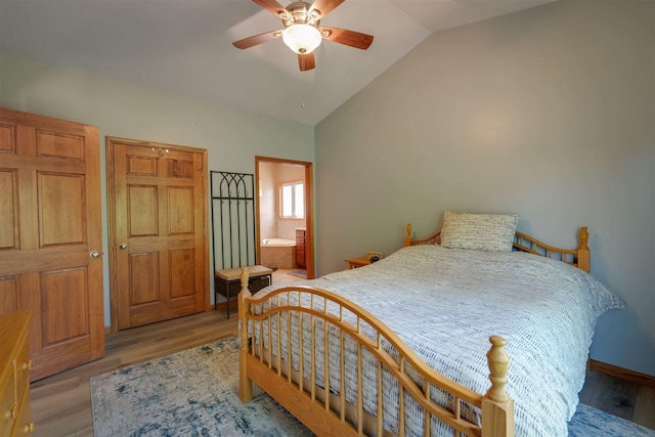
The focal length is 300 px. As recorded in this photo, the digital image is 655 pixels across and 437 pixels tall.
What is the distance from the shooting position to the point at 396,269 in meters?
2.58

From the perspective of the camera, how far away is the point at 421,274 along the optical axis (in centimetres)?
238

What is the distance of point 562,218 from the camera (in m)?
2.52

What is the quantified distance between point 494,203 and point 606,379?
1571 millimetres

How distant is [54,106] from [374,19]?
305cm

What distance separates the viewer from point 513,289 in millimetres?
1908

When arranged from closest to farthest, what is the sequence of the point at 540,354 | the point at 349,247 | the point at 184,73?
1. the point at 540,354
2. the point at 184,73
3. the point at 349,247

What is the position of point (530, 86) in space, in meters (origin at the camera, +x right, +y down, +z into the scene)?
(1.76, -1.14, 2.64)

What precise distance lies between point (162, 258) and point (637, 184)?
432cm

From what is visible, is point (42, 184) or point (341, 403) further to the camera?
point (42, 184)

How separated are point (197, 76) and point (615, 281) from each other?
4182mm

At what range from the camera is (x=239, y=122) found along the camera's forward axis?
3973 millimetres

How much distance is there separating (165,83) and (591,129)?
3950 mm

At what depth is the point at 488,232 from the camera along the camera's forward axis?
104 inches

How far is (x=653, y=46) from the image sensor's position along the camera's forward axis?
2113 mm

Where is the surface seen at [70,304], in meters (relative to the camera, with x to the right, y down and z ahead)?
(-2.05, 0.69, 2.43)

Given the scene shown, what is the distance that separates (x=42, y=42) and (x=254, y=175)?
2.29m

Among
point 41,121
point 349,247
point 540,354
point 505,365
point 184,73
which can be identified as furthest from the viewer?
point 349,247

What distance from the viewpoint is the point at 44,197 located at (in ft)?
7.57

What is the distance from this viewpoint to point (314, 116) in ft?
14.7

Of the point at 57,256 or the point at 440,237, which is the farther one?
the point at 440,237

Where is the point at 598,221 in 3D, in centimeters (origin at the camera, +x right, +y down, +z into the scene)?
(210, 2, 236)
